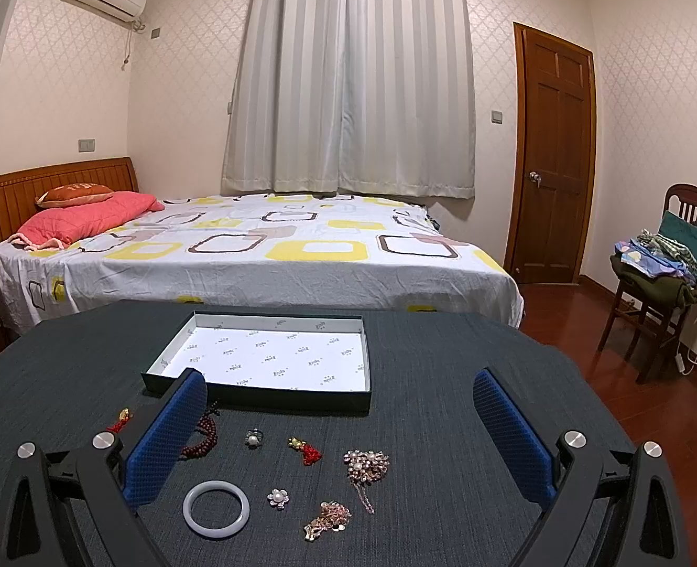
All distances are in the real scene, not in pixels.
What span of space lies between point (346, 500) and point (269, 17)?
8.155 feet

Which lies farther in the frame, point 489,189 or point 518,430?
point 489,189

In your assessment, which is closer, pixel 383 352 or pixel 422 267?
pixel 383 352

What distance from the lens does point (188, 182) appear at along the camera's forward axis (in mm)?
2082

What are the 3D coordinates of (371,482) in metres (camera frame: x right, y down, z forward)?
(0.026, 0.213, 0.299)

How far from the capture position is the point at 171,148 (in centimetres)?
198.8

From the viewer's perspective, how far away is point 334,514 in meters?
0.257

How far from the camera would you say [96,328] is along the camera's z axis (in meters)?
0.562

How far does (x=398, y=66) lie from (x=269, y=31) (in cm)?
91.1

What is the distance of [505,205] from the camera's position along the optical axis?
83.53 inches

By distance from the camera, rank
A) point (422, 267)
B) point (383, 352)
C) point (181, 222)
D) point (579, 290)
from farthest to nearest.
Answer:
1. point (579, 290)
2. point (181, 222)
3. point (422, 267)
4. point (383, 352)

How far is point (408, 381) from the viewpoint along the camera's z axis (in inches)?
18.62

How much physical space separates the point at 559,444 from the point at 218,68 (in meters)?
2.530

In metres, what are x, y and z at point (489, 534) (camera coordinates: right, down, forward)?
(0.140, 0.245, 0.222)

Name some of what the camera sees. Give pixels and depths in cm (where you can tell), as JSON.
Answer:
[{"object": "pinkish gold ornament", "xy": [327, 520], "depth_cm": 25.1}, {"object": "dark red bead bracelet", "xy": [200, 437]}, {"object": "dark tabletop", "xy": [445, 545], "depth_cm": 22.0}, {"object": "shallow box", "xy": [361, 357]}, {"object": "pearl cluster brooch", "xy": [367, 464], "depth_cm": 31.1}, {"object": "white bangle", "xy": [216, 510]}]

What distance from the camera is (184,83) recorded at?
5.952ft

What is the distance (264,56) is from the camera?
1.713m

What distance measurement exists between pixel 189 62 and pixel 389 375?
2.500 m
